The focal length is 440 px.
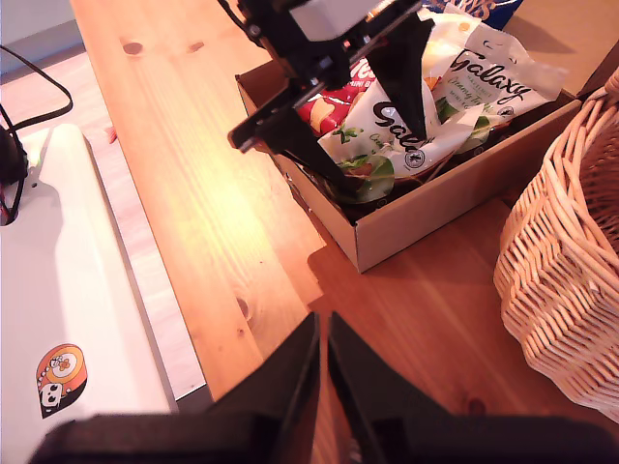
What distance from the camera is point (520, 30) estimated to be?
1.258ft

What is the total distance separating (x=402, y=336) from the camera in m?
0.31

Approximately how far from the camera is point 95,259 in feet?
1.21

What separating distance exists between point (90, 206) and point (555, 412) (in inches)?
15.90

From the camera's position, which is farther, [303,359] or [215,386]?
[215,386]

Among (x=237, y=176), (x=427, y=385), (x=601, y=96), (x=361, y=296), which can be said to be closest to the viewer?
(x=601, y=96)

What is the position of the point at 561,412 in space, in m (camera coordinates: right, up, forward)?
(0.154, -0.112, 0.276)

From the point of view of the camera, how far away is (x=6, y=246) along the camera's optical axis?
383 millimetres

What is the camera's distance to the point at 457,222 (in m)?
0.36

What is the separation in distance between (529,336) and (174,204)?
31.1 cm

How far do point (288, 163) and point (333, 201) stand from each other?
0.181 ft

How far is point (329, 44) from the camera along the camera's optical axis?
0.889ft

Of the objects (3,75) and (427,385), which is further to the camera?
(3,75)

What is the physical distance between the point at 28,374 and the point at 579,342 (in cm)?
35.3

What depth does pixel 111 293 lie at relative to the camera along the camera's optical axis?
347mm

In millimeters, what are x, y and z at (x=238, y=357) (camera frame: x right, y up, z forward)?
(-57, -90, 320)

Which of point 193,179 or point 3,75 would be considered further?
point 3,75

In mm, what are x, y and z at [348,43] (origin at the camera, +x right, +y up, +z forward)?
(21, 123, 282)

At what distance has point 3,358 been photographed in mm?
322

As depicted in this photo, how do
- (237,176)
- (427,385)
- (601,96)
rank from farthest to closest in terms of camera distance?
1. (237,176)
2. (427,385)
3. (601,96)

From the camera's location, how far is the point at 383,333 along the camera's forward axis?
12.50 inches

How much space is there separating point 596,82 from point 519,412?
0.827 feet

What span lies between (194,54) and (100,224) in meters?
0.26
